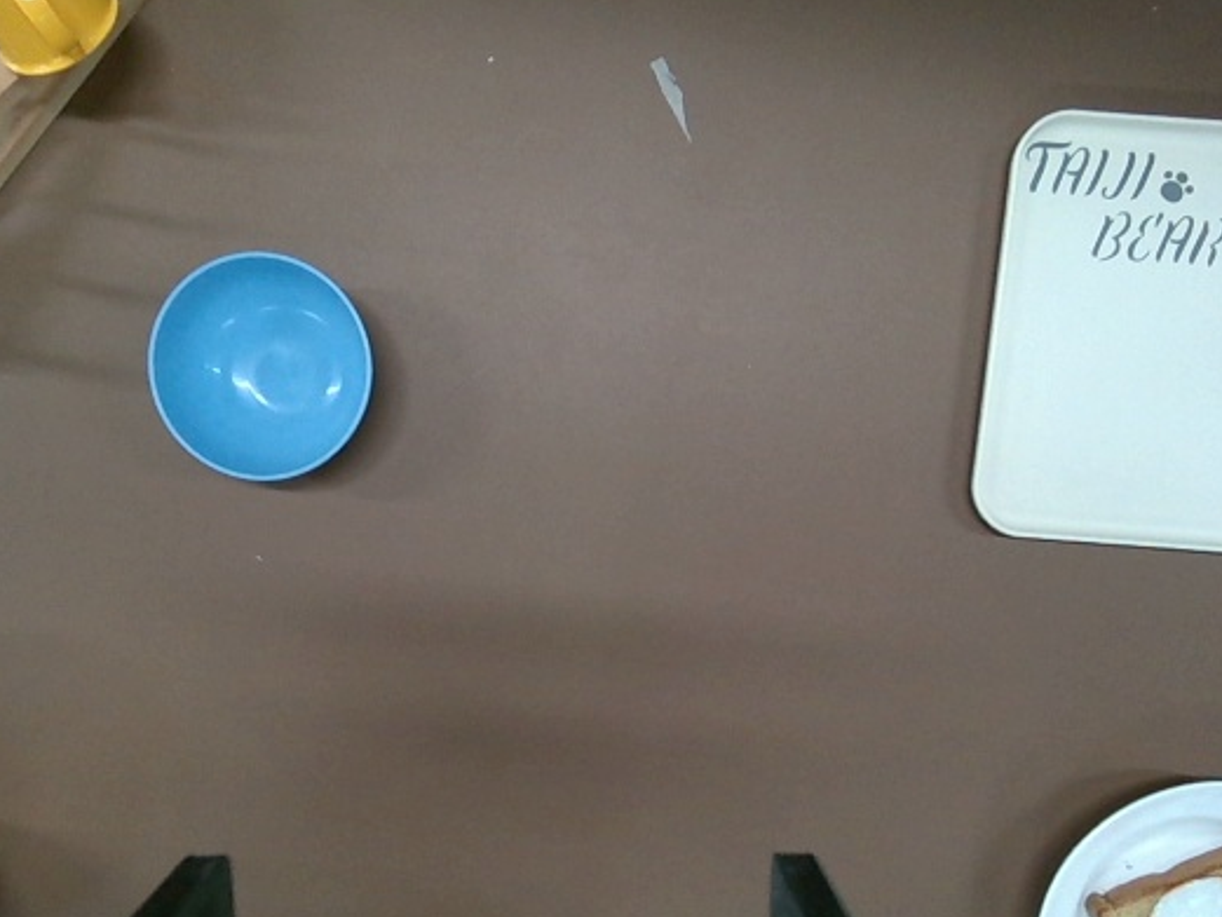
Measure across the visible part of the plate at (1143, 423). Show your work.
Physical size ≈ 26.7 cm
Edges: (1136, 546), (1166, 118)
Size in pixels = sqrt((1166 - 1136)^2 + (546 - 118)^2) = 429 px
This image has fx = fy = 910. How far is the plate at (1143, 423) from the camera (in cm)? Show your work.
Depth = focal length * physical size / size in pixels = 910 * 26.7 / 429 = 56.6 cm
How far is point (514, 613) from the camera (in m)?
0.60
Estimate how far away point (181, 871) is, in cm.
13.9
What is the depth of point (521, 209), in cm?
57.5
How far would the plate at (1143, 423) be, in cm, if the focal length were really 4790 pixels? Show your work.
Depth = focal length * physical size / size in pixels = 4790 * 26.7 / 429 = 298.1 cm
